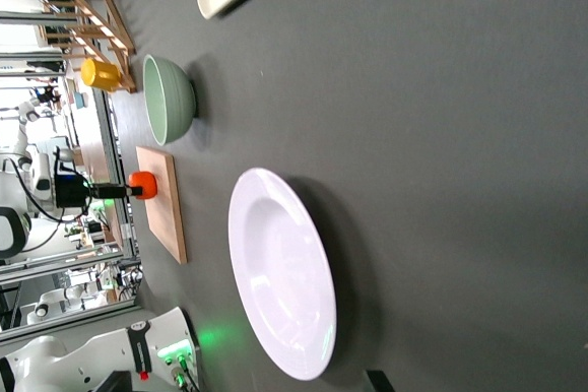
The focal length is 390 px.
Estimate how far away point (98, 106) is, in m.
1.98
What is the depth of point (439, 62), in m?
0.23
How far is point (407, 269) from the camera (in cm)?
27.9
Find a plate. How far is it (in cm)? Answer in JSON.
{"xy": [279, 263], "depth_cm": 44.3}
